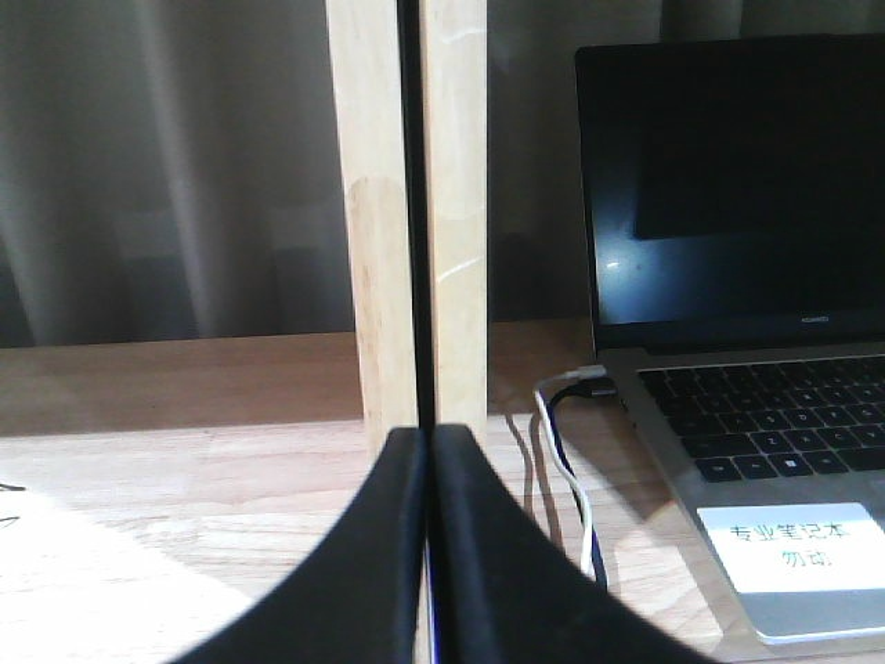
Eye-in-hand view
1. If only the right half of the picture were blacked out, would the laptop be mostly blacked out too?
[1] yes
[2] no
1
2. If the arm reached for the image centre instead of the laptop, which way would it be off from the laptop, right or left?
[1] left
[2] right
1
